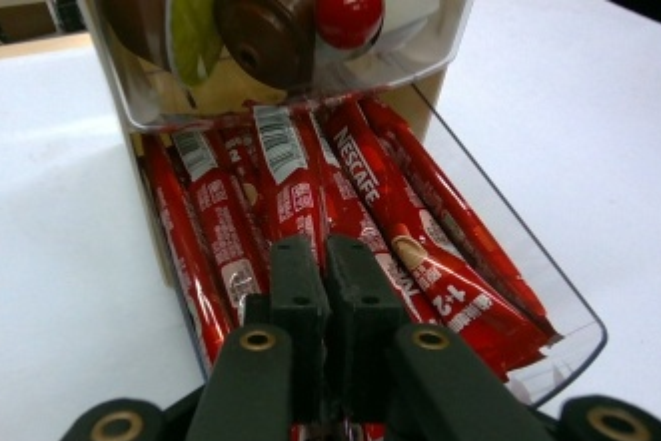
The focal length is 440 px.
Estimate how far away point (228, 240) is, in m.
0.155
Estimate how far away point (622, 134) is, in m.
0.305
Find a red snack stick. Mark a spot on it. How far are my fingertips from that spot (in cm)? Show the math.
Where the fingertips would meet: pixel (318, 268), depth ≈ 11.4 cm
Red snack stick: pixel (186, 242), depth ≈ 14.6 cm
Ahead = object depth - fingertip depth = 14.6 - 11.4 = 3.2 cm
Right of the fingertips ≈ -4.1 cm
Down from the fingertips ≈ -0.7 cm
Total distance = √(ahead² + right² + down²) = √(3.2² + (-4.1)² + (-0.7)²) = 5.2 cm
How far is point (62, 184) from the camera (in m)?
0.272
